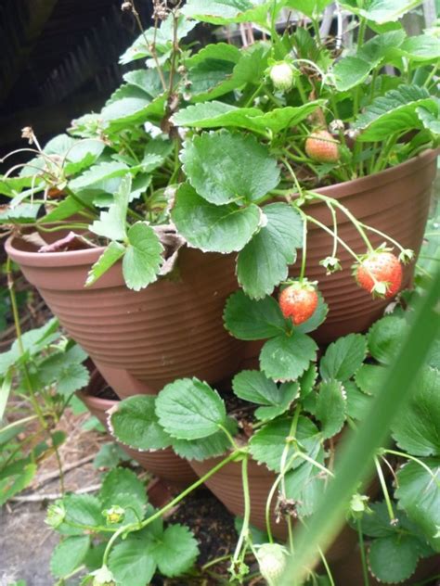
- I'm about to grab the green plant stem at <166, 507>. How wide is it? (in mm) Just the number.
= 3
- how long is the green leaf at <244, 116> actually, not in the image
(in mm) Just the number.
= 97
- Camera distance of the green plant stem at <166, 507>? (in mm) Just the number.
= 603
